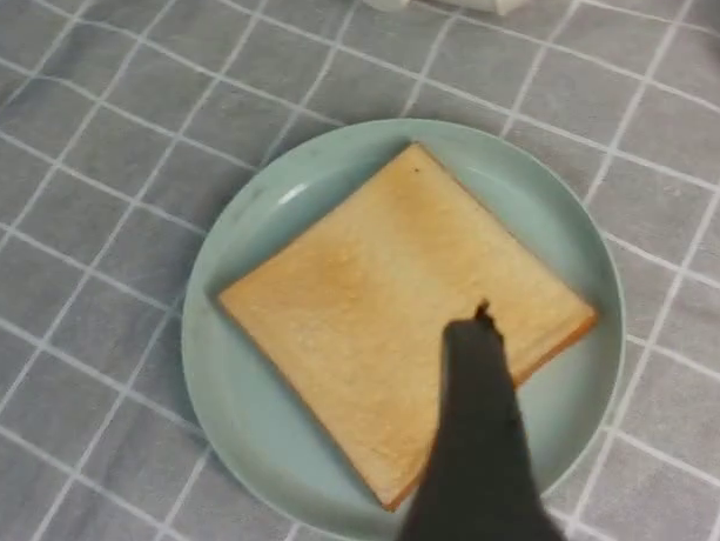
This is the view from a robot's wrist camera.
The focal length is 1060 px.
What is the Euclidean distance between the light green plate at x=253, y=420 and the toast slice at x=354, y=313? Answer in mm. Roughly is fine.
They're about 64 mm apart.
